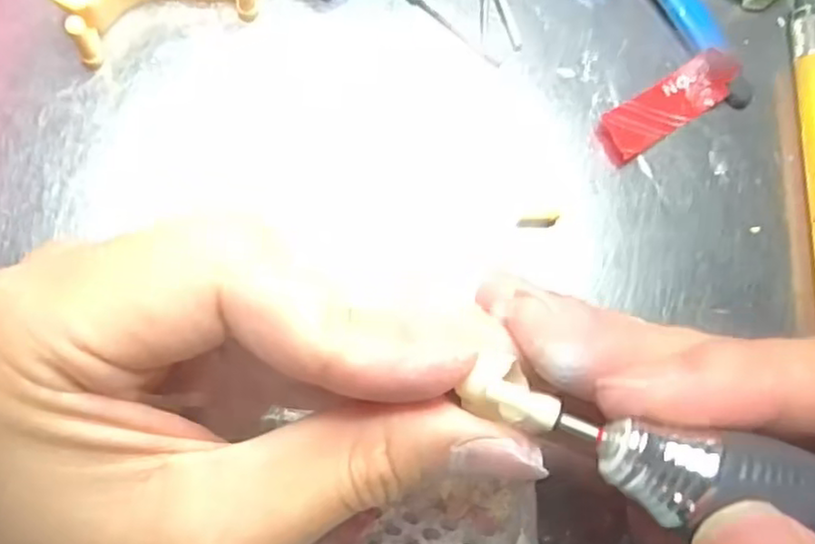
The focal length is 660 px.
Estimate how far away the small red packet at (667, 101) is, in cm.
20.4
